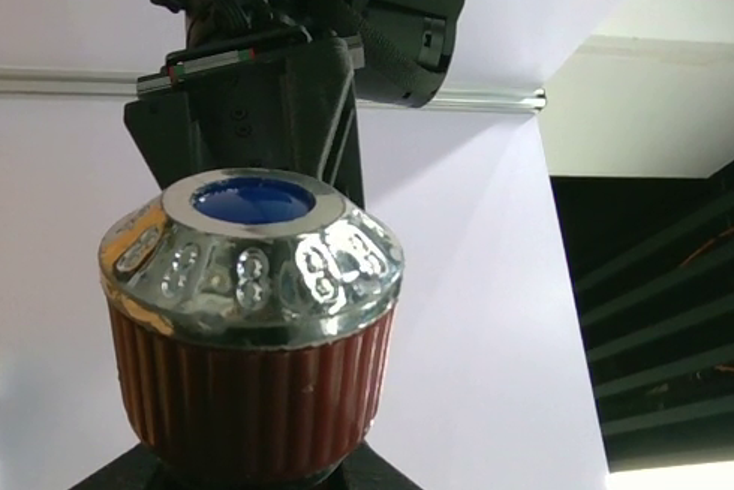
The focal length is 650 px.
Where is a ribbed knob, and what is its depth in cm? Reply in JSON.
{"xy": [252, 268], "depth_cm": 7.4}
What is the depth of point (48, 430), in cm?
81.4
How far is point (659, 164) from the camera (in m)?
1.937
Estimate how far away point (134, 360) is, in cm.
8.0
